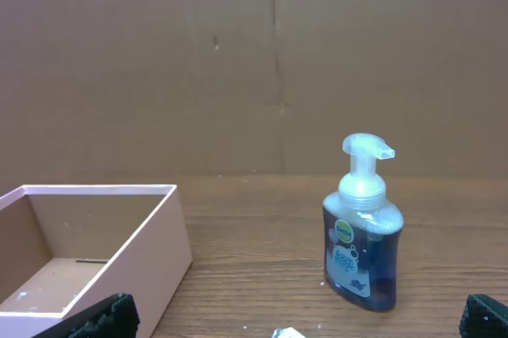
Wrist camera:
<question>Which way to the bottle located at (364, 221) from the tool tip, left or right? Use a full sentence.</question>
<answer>For alignment with the bottle located at (364, 221), the direction of travel is right.</answer>
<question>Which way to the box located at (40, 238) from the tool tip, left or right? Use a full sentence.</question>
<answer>For alignment with the box located at (40, 238), the direction of travel is left.</answer>
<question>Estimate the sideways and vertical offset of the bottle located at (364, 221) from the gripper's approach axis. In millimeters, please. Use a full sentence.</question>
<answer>The sideways and vertical offset from the gripper's axis to the bottle located at (364, 221) is 61 mm to the right and 81 mm down.</answer>
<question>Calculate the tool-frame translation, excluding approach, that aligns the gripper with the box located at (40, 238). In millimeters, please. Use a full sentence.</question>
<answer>The alignment correction needed for the box located at (40, 238) in the gripper's frame is 308 mm to the left and 154 mm down.</answer>
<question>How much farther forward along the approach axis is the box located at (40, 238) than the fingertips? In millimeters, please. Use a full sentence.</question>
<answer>Depth-wise, along the approach, the box located at (40, 238) lies in front of the fingers by 272 mm.</answer>
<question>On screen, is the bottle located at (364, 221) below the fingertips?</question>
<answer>No.</answer>
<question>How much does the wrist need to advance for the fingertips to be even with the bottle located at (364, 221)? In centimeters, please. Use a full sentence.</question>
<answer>Along the tool axis, the bottle located at (364, 221) sits beyond the tool tip by 19.1 cm.</answer>
